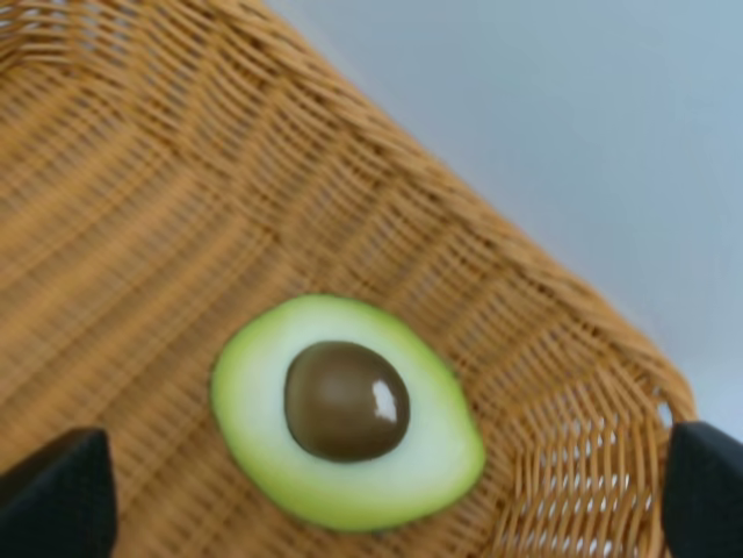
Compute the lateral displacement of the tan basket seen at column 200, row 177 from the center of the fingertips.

2.6 in to the left

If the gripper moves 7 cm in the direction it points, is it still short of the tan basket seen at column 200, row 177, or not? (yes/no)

yes

